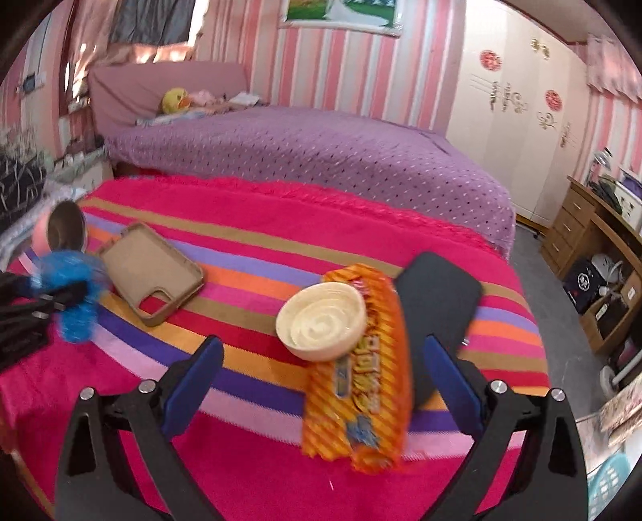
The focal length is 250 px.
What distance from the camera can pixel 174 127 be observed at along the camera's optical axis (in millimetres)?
982

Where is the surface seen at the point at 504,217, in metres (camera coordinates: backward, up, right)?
(-0.718, 0.168, 0.673)

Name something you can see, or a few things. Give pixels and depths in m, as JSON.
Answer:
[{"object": "white lid", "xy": [321, 321], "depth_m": 0.160}, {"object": "black phone", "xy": [437, 303], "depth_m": 0.191}, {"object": "orange wrapper", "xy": [358, 397], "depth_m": 0.131}]

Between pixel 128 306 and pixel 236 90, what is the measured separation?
288.2 centimetres

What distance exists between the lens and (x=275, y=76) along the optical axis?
2.21 meters

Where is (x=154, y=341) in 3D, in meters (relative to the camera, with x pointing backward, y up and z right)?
(-0.150, -0.060, -0.128)

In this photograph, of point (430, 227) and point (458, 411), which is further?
point (430, 227)

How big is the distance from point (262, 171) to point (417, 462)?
0.93 m

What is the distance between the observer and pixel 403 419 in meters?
0.11

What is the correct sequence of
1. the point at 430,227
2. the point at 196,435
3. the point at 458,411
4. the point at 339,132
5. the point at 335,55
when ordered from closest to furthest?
the point at 458,411 → the point at 196,435 → the point at 430,227 → the point at 339,132 → the point at 335,55

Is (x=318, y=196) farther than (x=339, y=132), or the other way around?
(x=339, y=132)

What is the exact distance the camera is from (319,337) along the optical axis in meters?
0.15

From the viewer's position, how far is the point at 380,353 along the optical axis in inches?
5.71

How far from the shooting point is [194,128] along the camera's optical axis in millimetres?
971

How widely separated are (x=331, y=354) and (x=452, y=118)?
222.9 cm

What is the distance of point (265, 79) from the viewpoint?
2237 millimetres

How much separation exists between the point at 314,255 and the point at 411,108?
268.5 centimetres

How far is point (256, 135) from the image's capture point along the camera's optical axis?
851 millimetres
